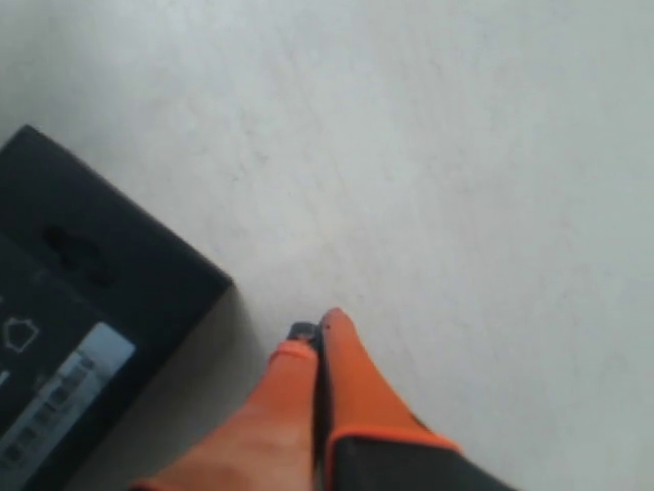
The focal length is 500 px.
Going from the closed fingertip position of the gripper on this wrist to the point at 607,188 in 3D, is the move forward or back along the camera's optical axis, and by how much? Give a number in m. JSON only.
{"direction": "forward", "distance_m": 0.019}

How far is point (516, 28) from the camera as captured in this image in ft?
0.46

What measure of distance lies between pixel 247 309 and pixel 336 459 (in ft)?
0.20

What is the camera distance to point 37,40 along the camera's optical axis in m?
0.12

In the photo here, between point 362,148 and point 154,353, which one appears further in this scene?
point 362,148

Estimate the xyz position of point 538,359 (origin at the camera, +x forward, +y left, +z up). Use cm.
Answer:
(13.1, -5.5, -3.5)

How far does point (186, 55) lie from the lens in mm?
127

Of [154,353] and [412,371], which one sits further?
[412,371]

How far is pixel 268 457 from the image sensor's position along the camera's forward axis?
6.5cm

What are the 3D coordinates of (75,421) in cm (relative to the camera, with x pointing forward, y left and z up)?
(9.5, 4.7, -3.7)

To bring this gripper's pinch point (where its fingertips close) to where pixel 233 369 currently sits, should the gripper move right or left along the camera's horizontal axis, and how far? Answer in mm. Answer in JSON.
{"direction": "left", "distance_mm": 22}

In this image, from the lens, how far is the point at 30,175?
0.319 feet

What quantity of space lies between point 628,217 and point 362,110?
0.258 feet

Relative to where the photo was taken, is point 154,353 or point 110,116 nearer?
point 154,353

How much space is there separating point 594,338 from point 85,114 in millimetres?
141

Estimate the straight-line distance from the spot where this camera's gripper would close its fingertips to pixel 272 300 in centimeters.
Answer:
1.9

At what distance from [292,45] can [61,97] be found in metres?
0.06

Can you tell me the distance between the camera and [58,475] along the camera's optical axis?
94 mm

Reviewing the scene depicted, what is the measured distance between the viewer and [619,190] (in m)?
0.14

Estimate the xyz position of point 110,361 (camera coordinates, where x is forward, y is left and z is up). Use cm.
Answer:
(9.7, 4.1, -2.6)

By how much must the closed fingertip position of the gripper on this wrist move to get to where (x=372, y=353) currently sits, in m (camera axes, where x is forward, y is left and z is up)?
(0.006, -0.012, 0.000)

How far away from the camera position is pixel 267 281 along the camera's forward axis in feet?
0.41

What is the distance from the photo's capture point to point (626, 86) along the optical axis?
14.3 centimetres

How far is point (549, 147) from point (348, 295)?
68 mm
